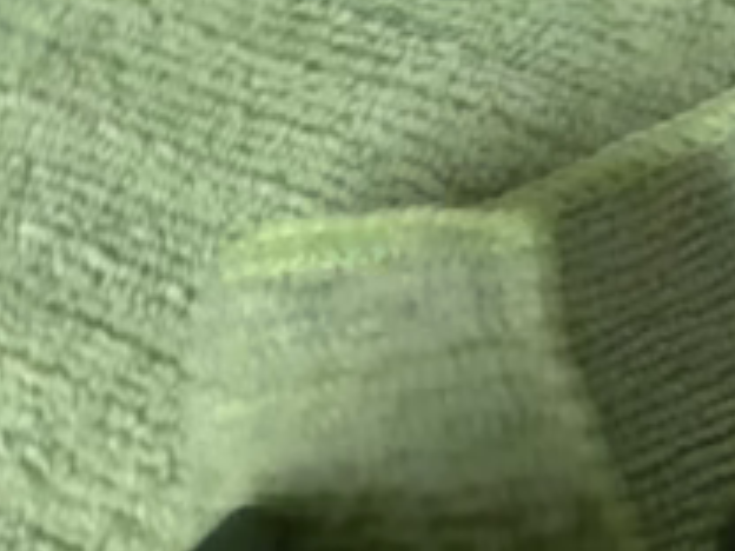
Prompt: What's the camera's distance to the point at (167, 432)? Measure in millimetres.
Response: Estimated at 132 millimetres.

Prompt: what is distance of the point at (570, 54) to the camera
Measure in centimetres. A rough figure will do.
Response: Looks like 13 centimetres.

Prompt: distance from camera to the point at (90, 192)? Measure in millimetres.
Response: It's 142 millimetres away.

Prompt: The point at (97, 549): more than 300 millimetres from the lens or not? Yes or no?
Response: no

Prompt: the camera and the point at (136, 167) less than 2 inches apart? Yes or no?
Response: no

